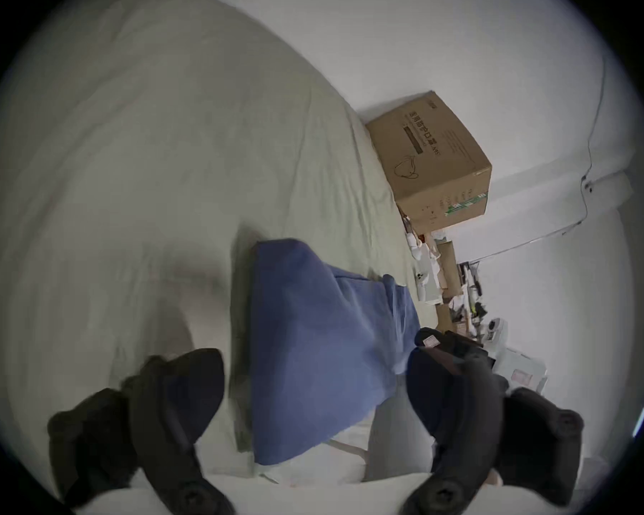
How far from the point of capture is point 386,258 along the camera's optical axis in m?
0.450

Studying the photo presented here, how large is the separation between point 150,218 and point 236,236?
0.068 meters

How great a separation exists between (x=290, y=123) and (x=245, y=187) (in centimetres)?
18.8

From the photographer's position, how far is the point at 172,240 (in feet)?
0.349

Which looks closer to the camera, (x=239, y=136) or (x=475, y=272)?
(x=239, y=136)

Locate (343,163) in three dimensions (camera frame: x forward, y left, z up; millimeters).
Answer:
(406, -46, 201)

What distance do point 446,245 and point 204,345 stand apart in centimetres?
198.1

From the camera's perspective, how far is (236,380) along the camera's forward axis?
4.46 inches

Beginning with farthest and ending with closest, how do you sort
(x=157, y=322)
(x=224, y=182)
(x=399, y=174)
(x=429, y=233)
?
(x=429, y=233)
(x=399, y=174)
(x=224, y=182)
(x=157, y=322)

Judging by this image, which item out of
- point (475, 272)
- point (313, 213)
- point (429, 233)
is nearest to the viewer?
point (313, 213)

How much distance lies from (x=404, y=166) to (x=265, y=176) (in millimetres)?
882

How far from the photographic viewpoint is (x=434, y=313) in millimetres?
984

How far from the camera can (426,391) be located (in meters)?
0.071

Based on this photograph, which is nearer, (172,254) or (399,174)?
(172,254)

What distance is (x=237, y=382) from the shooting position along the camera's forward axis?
11.3 centimetres

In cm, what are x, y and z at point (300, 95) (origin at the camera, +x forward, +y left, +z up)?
(36.5, 4.5, 36.7)

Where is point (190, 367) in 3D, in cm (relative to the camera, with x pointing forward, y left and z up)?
(6.1, 5.1, -4.3)

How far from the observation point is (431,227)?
3.729 feet

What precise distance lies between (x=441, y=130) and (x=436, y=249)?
105.9cm

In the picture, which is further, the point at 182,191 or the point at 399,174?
the point at 399,174

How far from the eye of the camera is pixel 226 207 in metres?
0.149

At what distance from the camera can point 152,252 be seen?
0.094 meters

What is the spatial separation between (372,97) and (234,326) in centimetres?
124.2
